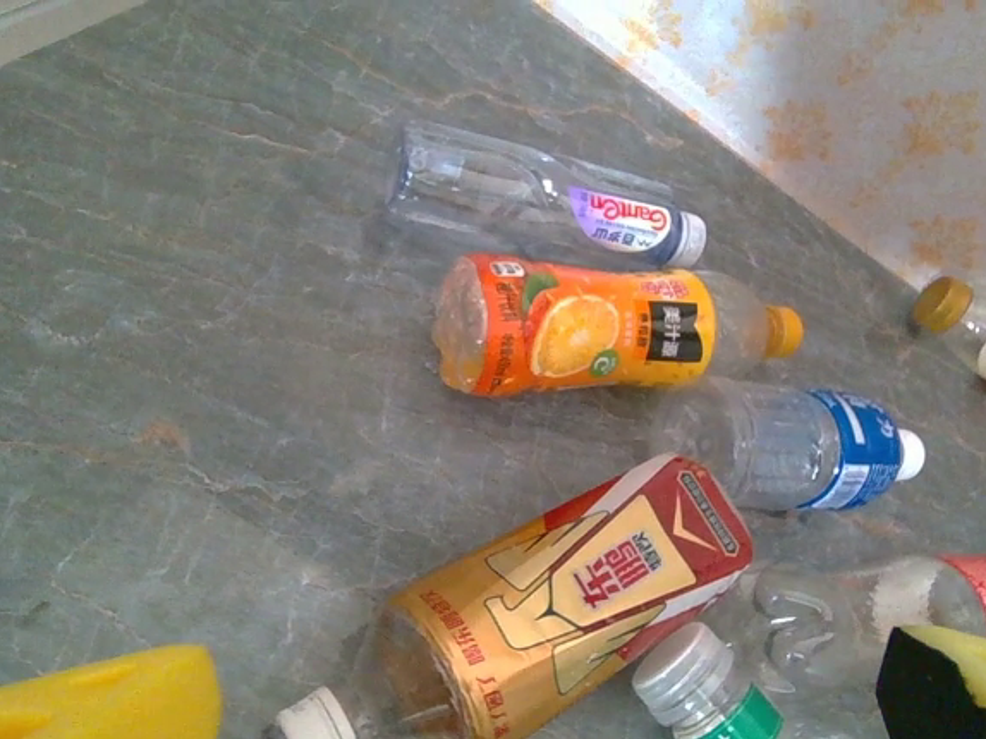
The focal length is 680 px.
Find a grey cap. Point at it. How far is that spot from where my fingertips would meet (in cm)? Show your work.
Where the fingertips would meet: at (546, 664), depth ≈ 9.4 cm
Grey cap: at (677, 677), depth ≈ 25.6 cm
Forward = object depth − fingertip depth = 25.6 − 9.4 = 16.2 cm
Right of the fingertips ≈ 5.2 cm
Down from the fingertips ≈ 6.6 cm
Distance = √(forward² + right² + down²) = √(16.2² + 5.2² + 6.6²) = 18.2 cm
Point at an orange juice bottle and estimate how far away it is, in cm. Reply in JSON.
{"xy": [521, 325], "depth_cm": 28.3}
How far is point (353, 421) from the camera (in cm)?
29.7
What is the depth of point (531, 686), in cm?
21.1
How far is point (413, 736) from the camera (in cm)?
20.8
